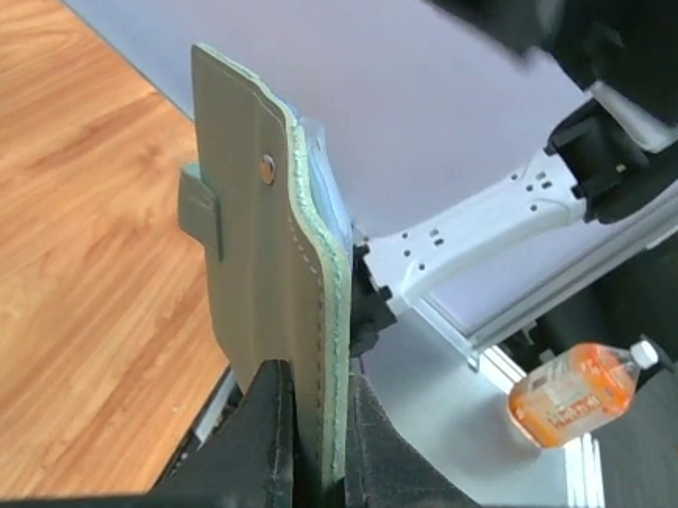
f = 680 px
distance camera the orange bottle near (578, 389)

87.7 cm

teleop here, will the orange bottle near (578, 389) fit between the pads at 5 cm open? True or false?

False

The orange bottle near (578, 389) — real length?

20.4 cm

